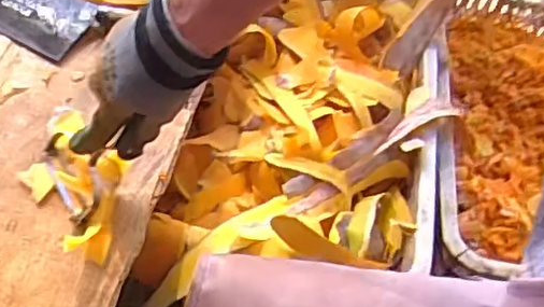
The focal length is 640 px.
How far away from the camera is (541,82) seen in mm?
999

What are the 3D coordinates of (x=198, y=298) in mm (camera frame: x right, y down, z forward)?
(-44, 87, 379)

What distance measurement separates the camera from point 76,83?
645 millimetres

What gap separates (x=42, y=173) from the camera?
566 mm

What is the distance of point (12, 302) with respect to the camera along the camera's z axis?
489mm

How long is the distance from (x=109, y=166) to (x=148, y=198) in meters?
0.048

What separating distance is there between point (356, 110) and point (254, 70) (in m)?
0.133

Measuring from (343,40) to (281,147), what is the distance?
195 millimetres

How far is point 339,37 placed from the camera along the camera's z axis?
84.9cm

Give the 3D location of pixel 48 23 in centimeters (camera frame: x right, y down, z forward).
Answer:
(-24.3, -14.4, 67.8)

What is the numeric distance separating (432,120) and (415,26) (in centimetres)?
14.8

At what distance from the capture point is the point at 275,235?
62.6 centimetres

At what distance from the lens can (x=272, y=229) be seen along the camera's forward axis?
625 mm

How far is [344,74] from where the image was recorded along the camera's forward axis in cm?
76.5

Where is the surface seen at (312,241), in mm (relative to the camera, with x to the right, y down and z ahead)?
(35, 83, 621)

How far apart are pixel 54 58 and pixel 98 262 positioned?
252 mm

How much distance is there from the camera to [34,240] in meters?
0.528
